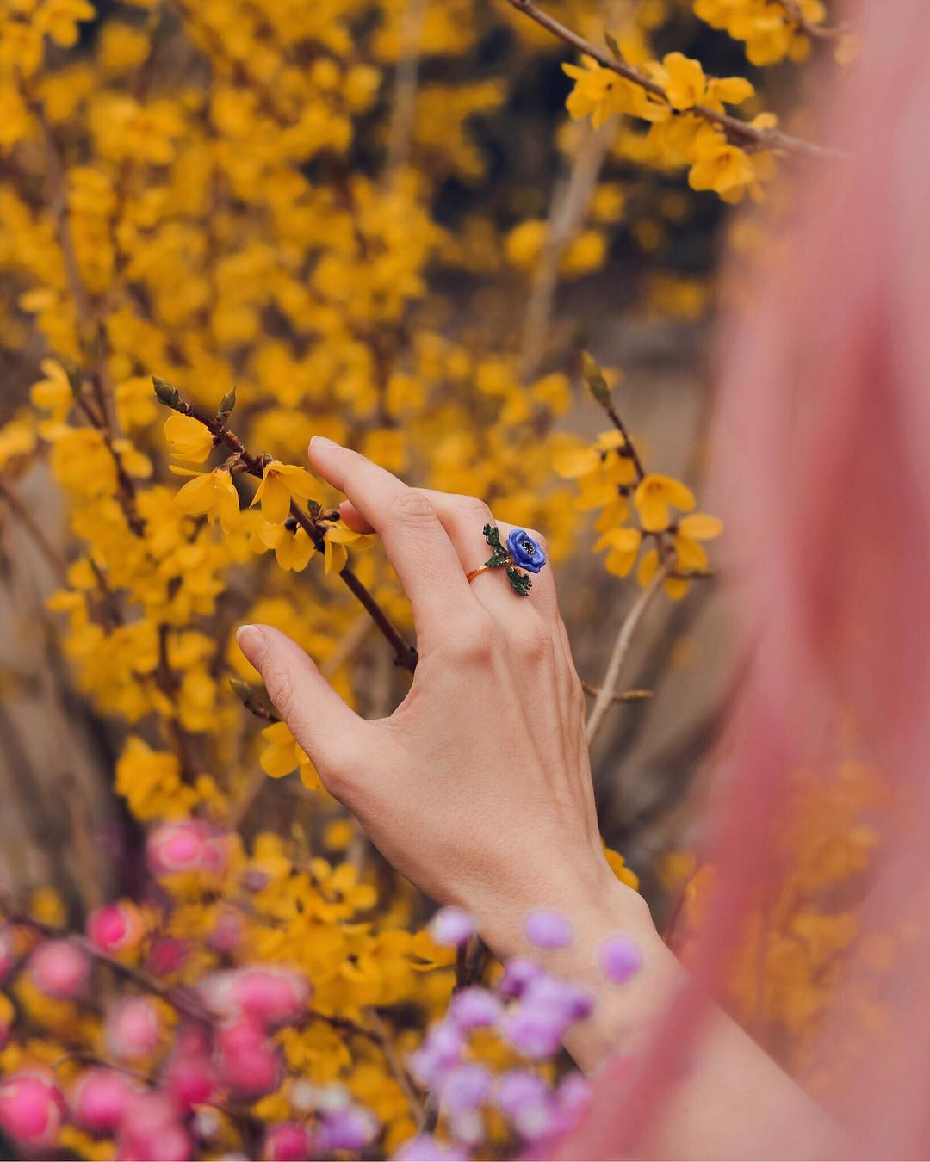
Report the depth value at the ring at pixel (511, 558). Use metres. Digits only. 0.470
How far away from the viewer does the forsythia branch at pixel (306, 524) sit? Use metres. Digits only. 0.453
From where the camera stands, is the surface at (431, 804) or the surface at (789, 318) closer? surface at (789, 318)
